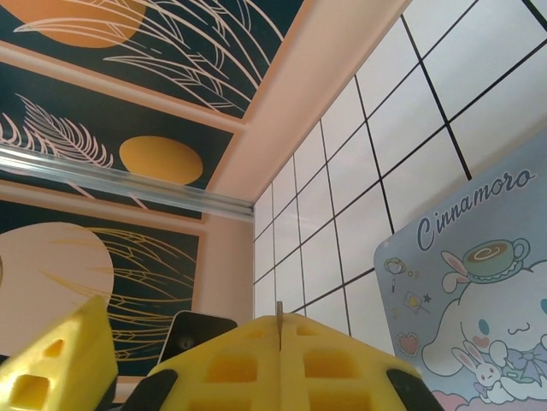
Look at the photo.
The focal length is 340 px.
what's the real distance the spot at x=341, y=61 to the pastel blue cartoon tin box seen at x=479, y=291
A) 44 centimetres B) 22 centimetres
A)
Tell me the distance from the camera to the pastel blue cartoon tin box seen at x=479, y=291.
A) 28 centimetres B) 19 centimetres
B)
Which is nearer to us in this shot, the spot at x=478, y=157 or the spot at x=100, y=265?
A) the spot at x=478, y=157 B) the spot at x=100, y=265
A)
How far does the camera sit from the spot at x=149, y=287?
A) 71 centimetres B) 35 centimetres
A)
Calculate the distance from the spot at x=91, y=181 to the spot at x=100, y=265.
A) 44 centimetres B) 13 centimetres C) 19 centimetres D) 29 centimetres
C)
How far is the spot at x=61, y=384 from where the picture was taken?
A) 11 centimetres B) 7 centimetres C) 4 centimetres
A)
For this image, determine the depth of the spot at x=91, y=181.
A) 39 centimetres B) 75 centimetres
B)
